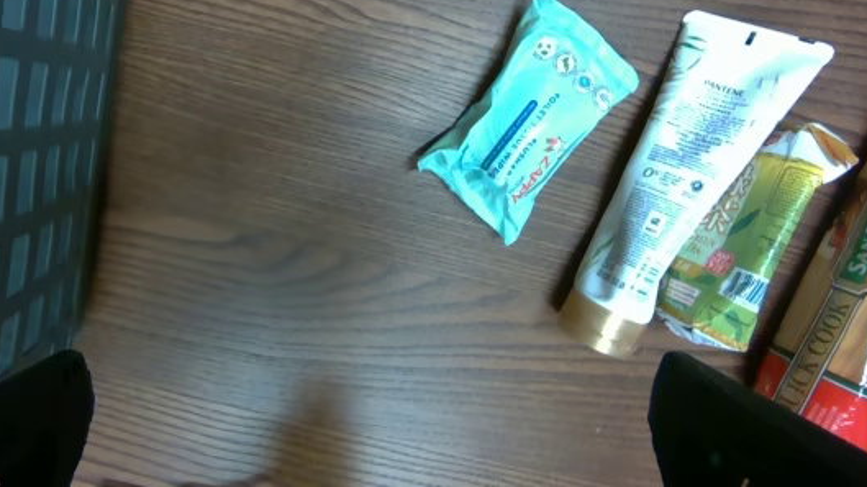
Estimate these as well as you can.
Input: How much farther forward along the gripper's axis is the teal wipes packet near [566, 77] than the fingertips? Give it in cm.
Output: Estimated 23.2 cm.
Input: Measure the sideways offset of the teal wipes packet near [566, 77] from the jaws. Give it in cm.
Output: I'd say 11.7 cm right.
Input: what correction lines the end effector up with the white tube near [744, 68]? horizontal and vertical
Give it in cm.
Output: 22.1 cm right and 0.3 cm up, then it's aligned.
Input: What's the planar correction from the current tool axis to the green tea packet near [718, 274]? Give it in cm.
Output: The in-plane displacement from the gripper axis to the green tea packet near [718, 274] amounts to 20.7 cm right and 10.5 cm down.
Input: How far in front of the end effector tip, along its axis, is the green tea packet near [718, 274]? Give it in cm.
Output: Around 18.4 cm to go.
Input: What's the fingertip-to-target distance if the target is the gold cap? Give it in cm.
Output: Around 26.3 cm to the gold cap.
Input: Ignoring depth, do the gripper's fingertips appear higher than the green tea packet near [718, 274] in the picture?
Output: No.
